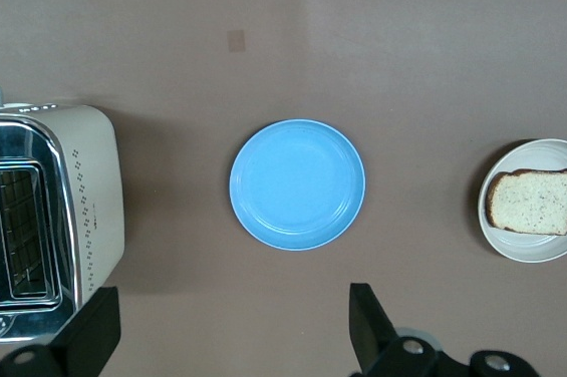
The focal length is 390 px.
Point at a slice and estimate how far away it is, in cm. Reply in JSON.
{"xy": [530, 202], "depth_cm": 59.2}
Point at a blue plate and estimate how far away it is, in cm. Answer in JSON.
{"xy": [297, 177], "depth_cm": 57.9}
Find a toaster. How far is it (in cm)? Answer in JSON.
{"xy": [41, 162], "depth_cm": 38.5}
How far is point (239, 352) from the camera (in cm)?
63.5
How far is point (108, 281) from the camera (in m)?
0.602
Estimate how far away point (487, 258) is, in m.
0.627
